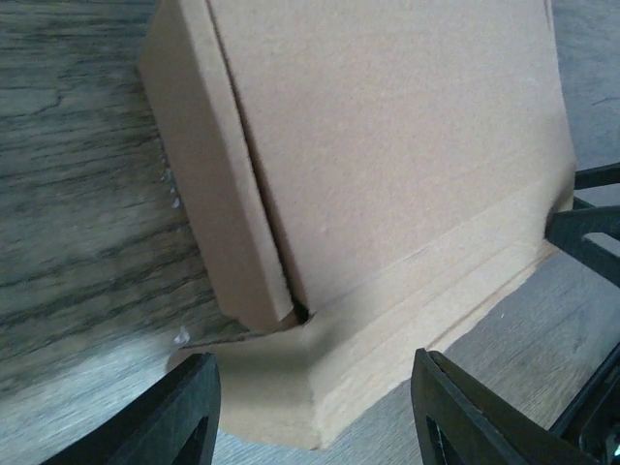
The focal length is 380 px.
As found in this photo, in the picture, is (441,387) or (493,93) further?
(493,93)

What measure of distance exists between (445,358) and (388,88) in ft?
0.26

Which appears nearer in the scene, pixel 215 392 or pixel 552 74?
pixel 215 392

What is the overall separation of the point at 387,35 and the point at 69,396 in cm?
14.7

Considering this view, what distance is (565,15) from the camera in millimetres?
303

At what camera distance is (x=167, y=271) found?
0.13 m

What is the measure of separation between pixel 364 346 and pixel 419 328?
0.03 m

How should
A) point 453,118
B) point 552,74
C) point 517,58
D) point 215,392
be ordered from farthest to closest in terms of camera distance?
1. point 552,74
2. point 517,58
3. point 453,118
4. point 215,392

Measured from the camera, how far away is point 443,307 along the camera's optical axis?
0.14 metres

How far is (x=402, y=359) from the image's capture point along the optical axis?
4.92 inches

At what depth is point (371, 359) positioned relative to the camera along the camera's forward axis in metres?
0.11

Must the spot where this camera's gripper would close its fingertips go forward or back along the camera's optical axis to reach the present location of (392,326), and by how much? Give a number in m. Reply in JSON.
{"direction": "forward", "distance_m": 0.024}

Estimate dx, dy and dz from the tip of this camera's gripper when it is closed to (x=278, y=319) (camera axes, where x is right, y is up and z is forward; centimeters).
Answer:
(-1.0, 1.4, 0.1)

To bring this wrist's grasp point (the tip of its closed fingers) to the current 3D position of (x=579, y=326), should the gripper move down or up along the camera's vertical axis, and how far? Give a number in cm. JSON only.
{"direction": "down", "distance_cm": 4.8}

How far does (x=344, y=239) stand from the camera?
0.10 metres

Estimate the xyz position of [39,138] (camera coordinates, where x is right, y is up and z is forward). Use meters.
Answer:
(-0.079, 0.028, 0.108)

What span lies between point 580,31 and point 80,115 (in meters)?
0.39

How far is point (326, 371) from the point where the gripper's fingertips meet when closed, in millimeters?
8

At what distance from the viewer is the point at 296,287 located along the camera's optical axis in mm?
96

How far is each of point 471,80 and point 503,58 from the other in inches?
1.09

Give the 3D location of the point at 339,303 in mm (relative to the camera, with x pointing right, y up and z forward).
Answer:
(7, -18, 102)

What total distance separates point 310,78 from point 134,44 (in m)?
0.07

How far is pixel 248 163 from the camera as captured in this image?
0.09 m

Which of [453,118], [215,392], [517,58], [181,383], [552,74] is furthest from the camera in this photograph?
[552,74]

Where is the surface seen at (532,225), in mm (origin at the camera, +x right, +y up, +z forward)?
(103, 5, 178)

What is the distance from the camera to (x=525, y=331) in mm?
281
